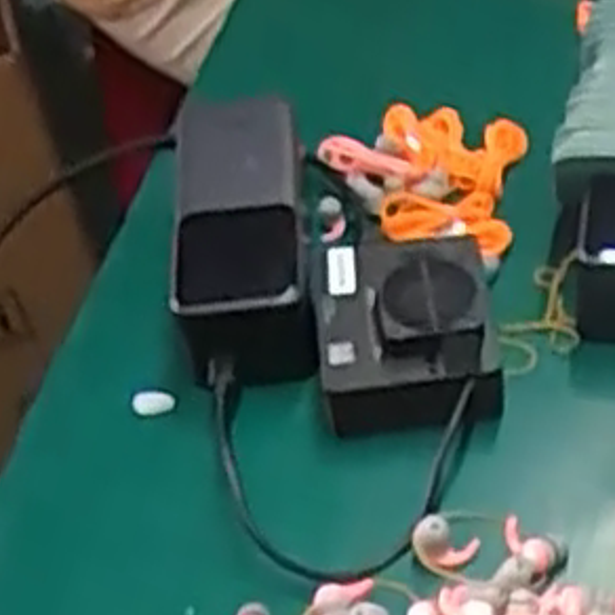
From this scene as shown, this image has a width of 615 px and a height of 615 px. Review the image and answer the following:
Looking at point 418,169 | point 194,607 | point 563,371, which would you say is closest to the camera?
point 194,607

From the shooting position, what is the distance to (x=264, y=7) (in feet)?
2.832

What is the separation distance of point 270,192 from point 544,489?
0.172 m

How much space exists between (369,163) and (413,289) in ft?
0.418

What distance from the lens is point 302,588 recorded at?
51.0 centimetres

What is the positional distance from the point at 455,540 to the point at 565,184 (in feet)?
0.557

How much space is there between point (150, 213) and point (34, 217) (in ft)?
2.320

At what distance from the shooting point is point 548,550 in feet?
1.643

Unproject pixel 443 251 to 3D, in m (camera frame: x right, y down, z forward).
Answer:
(0.057, -0.023, 0.578)

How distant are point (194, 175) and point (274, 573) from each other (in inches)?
7.59

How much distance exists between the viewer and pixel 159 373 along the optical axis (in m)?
0.603

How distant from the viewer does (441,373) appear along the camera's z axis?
55.1cm

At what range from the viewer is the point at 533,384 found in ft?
1.899

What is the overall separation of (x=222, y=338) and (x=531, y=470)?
0.142 m

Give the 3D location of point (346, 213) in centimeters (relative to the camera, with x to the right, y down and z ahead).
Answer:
(1.9, -4.4, 65.2)

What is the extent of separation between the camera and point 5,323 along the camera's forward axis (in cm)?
138.2

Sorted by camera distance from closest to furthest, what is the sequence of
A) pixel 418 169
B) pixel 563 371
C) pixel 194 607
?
pixel 194 607
pixel 563 371
pixel 418 169

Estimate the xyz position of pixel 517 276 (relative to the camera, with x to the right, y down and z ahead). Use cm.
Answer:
(9.2, -1.4, 60.3)

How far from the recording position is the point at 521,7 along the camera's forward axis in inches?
29.98

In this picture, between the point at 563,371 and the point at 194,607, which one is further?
the point at 563,371

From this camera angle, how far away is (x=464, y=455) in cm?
56.1

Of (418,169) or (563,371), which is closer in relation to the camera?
(563,371)
